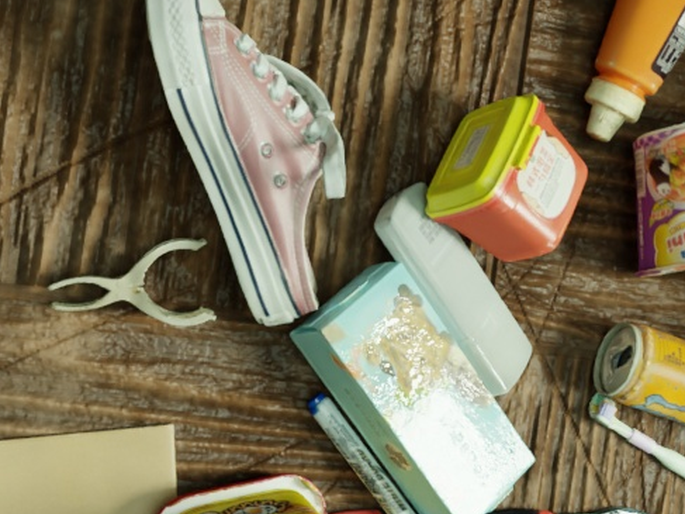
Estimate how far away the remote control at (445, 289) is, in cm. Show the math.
Edges: (392, 196), (519, 380)
Actual span across the view: about 15.0 cm
Span in the image = sqrt((519 - 392)^2 + (380 - 196)^2) = 224 px
Focal length: about 1290 px
Depth = focal length * actual span / span in the image = 1290 * 15.0 / 224 = 86.4 cm
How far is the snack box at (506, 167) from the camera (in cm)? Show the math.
Edges: (538, 98), (467, 238)
Actual span across the view: about 10.4 cm
Span in the image = sqrt((538 - 467)^2 + (238 - 98)^2) = 157 px
Depth = focal length * actual span / span in the image = 1290 * 10.4 / 157 = 85.5 cm
